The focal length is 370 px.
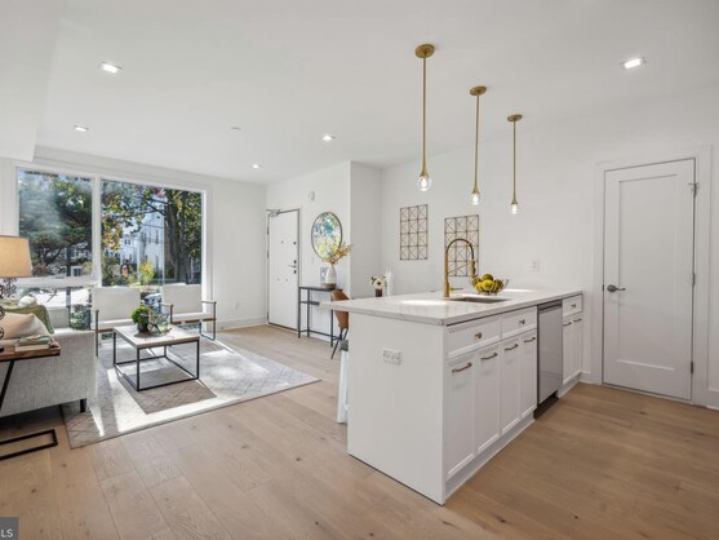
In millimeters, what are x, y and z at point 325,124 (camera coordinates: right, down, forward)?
(-357, -1503, 3812)

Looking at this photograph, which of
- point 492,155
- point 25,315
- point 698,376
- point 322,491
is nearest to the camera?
point 322,491

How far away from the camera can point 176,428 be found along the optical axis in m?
2.58

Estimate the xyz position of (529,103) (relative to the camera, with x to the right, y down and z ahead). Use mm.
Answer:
(1520, -1489, 3399)

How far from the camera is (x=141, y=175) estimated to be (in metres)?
5.29

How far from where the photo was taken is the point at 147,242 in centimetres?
545

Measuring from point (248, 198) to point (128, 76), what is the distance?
3778 mm

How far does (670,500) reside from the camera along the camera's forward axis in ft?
6.33

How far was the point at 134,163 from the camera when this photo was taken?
5.21 meters

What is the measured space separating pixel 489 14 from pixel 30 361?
3723 mm

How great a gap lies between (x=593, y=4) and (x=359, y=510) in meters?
2.96

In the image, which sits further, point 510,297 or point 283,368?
point 283,368

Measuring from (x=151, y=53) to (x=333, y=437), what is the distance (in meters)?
2.89

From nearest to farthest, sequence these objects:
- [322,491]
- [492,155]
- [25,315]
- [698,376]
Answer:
[322,491], [25,315], [698,376], [492,155]

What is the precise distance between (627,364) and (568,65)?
8.65 ft

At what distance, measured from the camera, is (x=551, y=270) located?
3.92 meters

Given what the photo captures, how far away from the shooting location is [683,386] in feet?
10.6

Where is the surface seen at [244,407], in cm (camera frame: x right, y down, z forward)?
(-95, 113, 298)

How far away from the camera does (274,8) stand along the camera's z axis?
6.76ft

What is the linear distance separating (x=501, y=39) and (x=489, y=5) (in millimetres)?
365

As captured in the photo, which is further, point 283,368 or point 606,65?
point 283,368

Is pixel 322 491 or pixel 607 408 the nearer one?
pixel 322 491

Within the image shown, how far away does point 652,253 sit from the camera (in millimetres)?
3362
